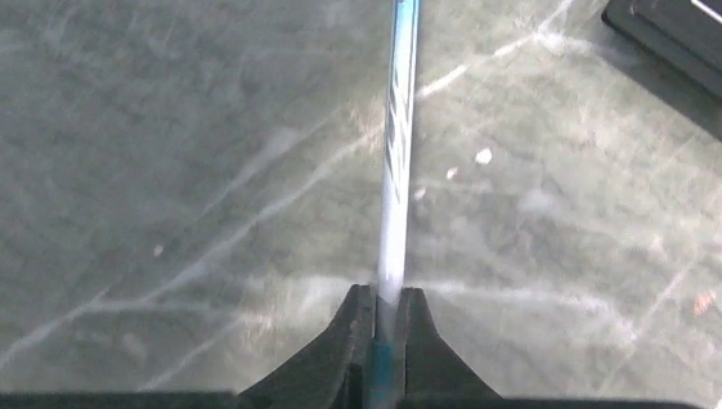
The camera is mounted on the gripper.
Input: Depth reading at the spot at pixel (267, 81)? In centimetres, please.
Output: The spot at pixel (267, 81) appears at a camera distance of 15.8 cm.
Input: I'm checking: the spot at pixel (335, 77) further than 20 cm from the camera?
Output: no
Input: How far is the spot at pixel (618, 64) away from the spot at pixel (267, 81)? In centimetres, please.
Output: From the spot at pixel (618, 64) to the spot at pixel (267, 81) it is 9.7 cm.
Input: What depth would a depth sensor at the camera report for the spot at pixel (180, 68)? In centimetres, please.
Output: In camera coordinates, the spot at pixel (180, 68) has a depth of 16.0 cm.
